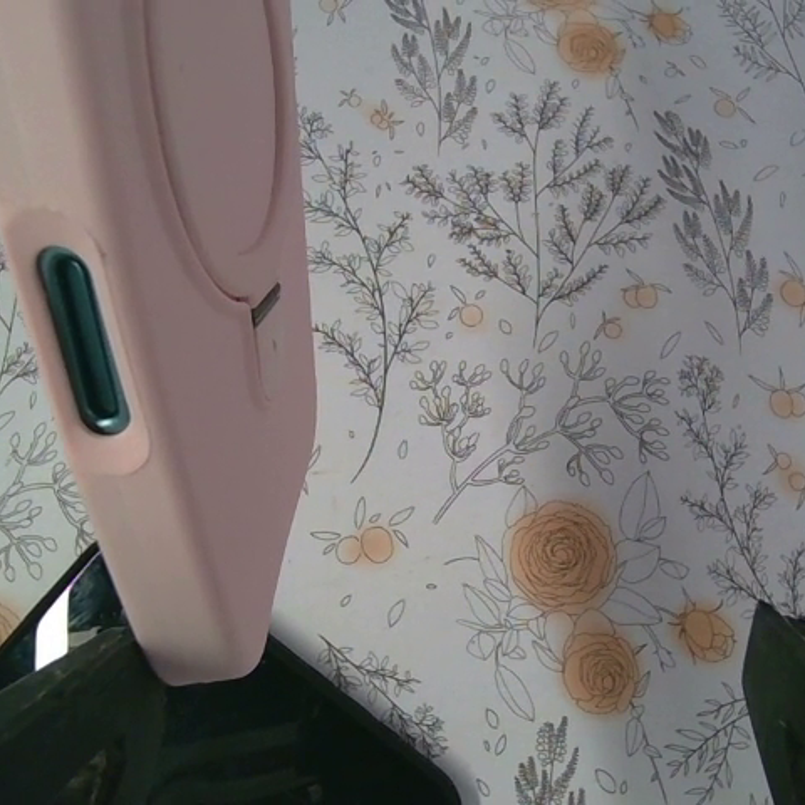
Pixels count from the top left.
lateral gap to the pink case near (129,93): 31 mm left.
